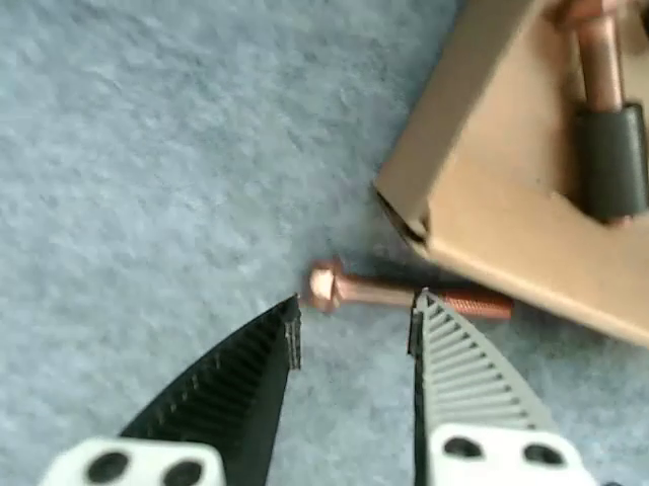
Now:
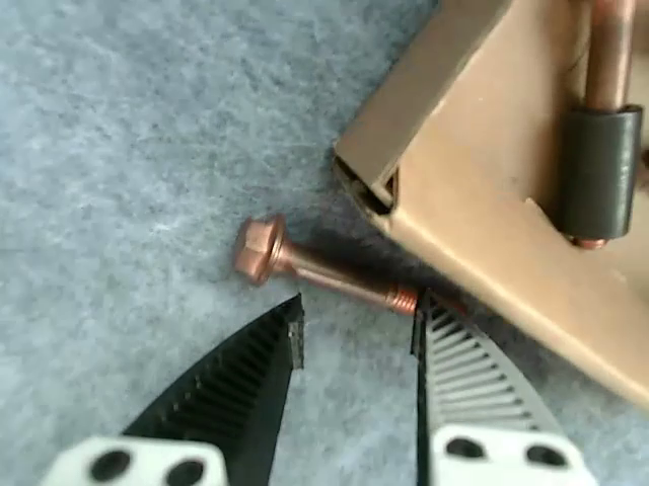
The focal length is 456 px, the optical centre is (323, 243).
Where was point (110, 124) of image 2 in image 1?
[194, 200]
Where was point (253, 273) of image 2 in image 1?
[322, 298]
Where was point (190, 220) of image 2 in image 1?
[265, 260]
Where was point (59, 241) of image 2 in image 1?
[169, 291]
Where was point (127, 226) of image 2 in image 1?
[218, 273]
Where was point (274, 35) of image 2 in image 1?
[310, 108]
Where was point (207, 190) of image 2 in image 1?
[276, 236]
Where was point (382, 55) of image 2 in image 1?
[402, 103]
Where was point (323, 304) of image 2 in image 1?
[383, 311]
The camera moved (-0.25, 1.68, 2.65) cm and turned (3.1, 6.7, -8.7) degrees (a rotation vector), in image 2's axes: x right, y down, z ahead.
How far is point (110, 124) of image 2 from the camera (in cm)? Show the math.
Same point in image 1: (194, 200)
Lens distortion: small
With the camera's turn undone = (194, 200) rotated by (-3.1, -6.7, 8.7) degrees = (142, 200)
Disparity in y = 200 - 124 = 76 px
Pixels from centre = 200 - 243 = -43 px
Depth = (focal length * move down - pixels from centre * move ahead) / disparity = (456 * 1.68 - (-43) * 2.65) / 76 = (766.08 - (-113.95)) / 76 = 880.03 / 76 = 11.6 cm
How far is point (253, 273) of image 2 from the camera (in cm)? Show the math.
Same point in image 1: (322, 298)
Lens distortion: small
With the camera's turn undone = (322, 298) rotated by (-3.1, -6.7, 8.7) degrees = (258, 319)
Disparity in y = 319 - 273 = 46 px
Pixels from centre = 319 - 243 = 76 px
Depth = (focal length * move down - pixels from centre * move ahead) / disparity = (456 * 1.68 - 76 * 2.65) / 46 = (766.08 - 201.4) / 46 = 564.68 / 46 = 12.3 cm
